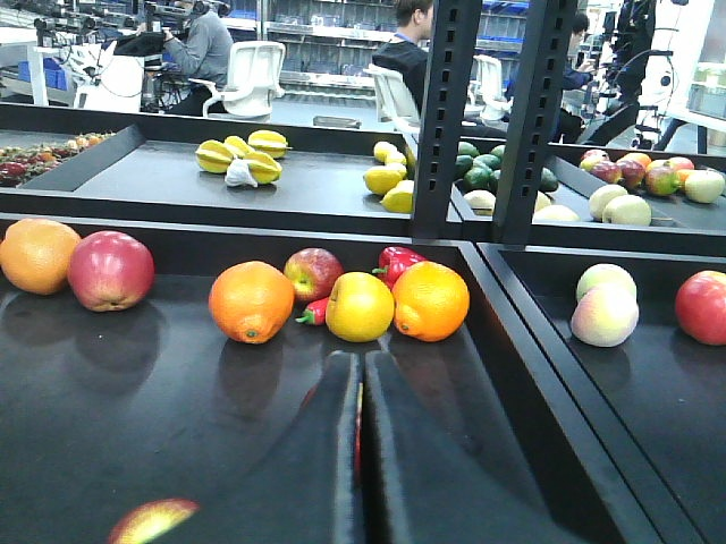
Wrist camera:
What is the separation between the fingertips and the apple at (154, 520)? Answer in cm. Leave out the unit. 26.9
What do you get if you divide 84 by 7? It's 12.
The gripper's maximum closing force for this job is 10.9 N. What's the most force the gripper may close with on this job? 10.9 N
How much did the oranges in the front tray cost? I can't tell what the oranges cost from a photo.
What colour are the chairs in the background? The chairs in the background are white.
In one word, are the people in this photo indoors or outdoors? Indoors
